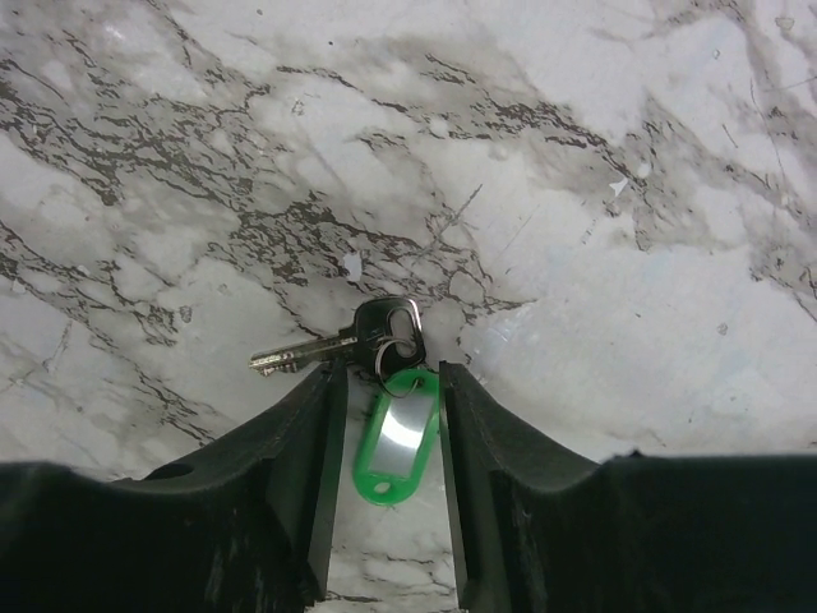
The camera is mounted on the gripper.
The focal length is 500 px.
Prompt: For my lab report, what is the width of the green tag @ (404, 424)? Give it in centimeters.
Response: 2.2 cm

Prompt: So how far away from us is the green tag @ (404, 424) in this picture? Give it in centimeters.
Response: 15.4 cm

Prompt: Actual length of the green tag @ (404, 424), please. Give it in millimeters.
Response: 45 mm

